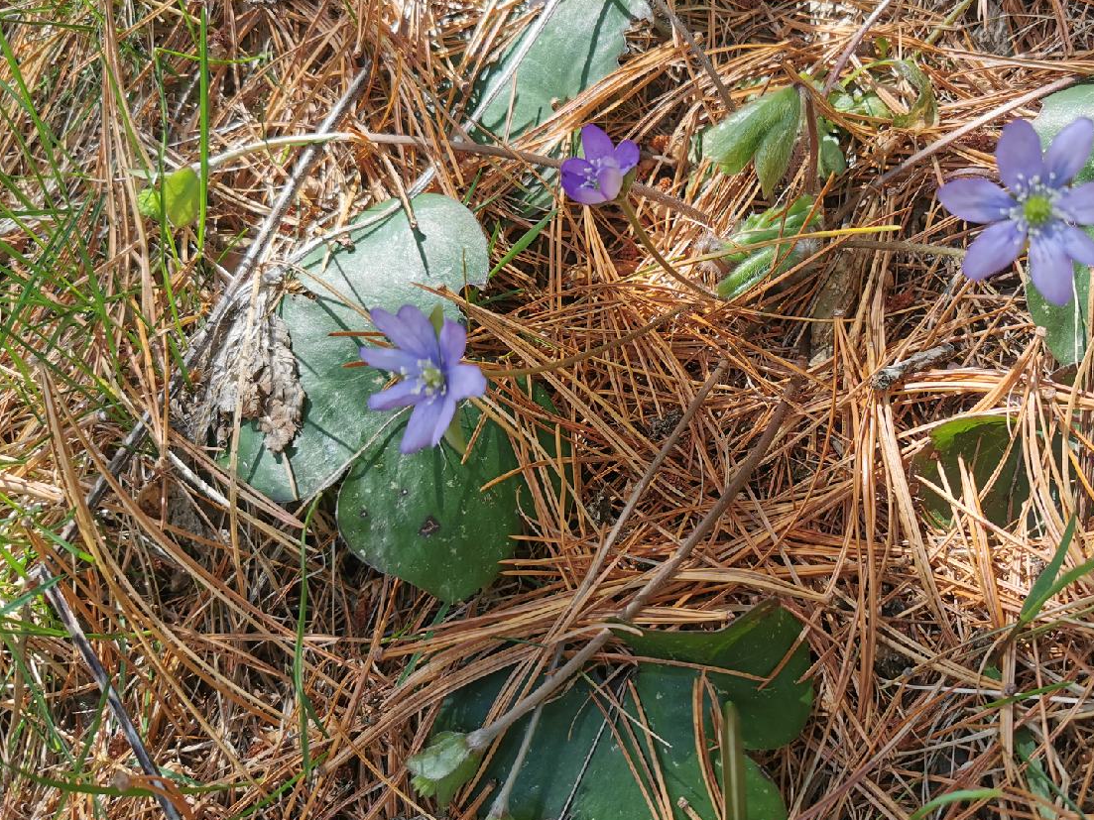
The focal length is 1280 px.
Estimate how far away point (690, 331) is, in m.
0.205
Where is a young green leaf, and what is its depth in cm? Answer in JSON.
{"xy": [758, 136], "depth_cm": 19.7}
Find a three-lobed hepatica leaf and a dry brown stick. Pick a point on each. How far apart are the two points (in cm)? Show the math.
Three-lobed hepatica leaf: pixel (621, 747), depth ≈ 19.0 cm
Dry brown stick: pixel (649, 590), depth ≈ 18.9 cm
Gap in the image plane ≈ 2.4 cm
Depth gap = 19.0 - 18.9 = 0.1 cm
Distance = √(gap in the image plane² + depth gap²) = √(2.4² + 0.1²) = 2.4 cm
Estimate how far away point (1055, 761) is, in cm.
17.4
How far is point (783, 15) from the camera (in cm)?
22.2
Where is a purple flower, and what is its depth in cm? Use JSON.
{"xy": [1039, 206], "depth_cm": 17.6}
